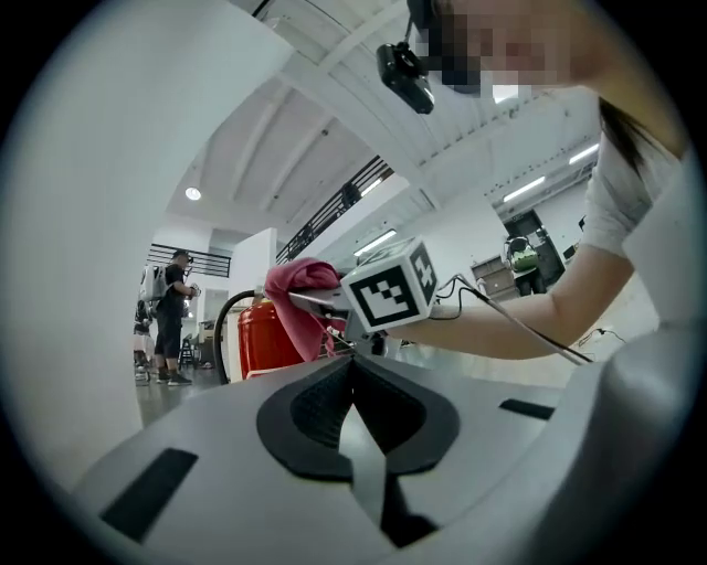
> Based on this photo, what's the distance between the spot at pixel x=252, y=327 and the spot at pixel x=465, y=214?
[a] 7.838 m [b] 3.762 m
[b] 3.762 m
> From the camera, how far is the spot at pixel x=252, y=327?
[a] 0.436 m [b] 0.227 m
[b] 0.227 m
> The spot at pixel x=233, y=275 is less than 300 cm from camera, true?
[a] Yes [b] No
[b] No
